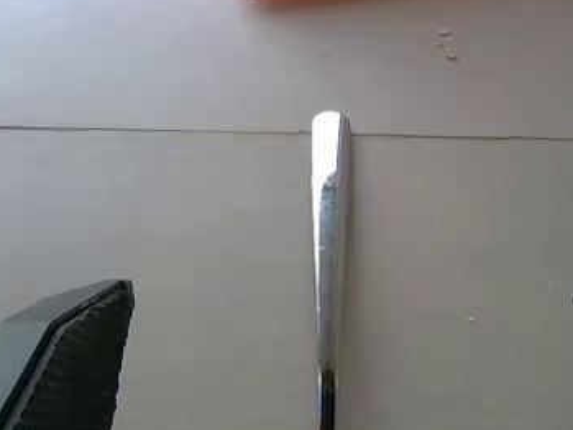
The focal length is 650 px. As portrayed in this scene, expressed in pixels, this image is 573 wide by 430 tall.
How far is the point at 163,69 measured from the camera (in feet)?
0.777

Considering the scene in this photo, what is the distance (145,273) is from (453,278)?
0.086 meters

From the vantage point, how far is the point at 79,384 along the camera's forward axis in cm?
7.8

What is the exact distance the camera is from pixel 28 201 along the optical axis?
202mm

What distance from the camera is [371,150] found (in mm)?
210

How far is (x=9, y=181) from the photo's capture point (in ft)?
0.678

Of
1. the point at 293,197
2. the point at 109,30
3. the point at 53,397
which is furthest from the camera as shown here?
the point at 109,30

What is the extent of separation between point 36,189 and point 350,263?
101mm

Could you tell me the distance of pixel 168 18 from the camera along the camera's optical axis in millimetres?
255

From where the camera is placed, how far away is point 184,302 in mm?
176

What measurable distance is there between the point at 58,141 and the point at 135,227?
0.156 feet

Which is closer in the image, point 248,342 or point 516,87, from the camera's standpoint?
point 248,342

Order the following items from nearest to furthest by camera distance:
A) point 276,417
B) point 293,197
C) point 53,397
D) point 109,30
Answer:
1. point 53,397
2. point 276,417
3. point 293,197
4. point 109,30

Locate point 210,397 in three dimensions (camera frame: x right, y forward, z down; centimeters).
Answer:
(-1.8, 15.8, 4.5)

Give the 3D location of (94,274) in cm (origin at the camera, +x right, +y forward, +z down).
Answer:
(-5.4, 18.3, 1.7)

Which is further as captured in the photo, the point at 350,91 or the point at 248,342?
the point at 350,91

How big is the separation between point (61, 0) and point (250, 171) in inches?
4.78

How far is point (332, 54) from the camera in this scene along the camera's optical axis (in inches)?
9.43

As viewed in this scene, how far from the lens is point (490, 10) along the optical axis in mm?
254

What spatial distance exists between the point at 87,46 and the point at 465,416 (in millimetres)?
187

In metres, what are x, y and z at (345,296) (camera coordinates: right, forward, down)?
(0.016, 0.176, 0.022)
